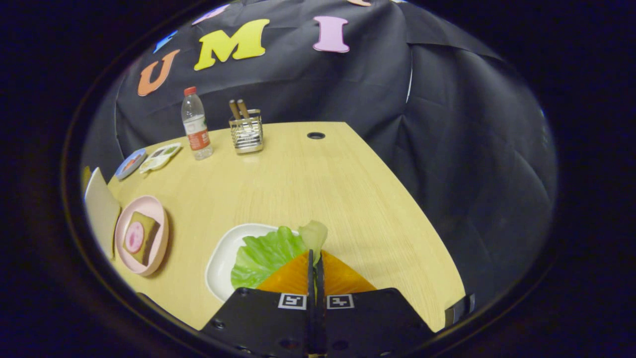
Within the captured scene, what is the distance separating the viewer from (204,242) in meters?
0.18

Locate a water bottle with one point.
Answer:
(196, 124)

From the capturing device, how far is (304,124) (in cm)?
59.2

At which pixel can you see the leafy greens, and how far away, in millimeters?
(265, 253), 157 millimeters

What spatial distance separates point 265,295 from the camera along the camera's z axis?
0.06 meters

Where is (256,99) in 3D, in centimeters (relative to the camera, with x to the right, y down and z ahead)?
(-29.6, -42.7, 57.5)

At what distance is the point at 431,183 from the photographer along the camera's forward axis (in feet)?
1.95

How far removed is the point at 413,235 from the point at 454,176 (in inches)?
18.68

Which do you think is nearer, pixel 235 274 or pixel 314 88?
pixel 235 274

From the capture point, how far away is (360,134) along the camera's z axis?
0.79 metres

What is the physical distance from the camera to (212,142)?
453mm

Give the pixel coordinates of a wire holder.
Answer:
[246,133]

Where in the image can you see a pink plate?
(158, 238)

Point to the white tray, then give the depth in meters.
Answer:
[224,258], 0.160 meters

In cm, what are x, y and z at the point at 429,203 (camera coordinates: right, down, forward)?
(49.4, 11.0, 61.4)

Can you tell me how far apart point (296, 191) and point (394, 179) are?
8.50 inches

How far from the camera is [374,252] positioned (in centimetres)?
19.4

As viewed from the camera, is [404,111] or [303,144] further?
[404,111]

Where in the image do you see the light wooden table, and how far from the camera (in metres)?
(307, 184), 0.309 metres

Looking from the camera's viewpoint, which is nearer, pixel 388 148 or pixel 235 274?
pixel 235 274

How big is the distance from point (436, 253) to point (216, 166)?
512 millimetres

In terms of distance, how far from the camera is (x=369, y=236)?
217mm

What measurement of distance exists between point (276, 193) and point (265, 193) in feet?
0.07
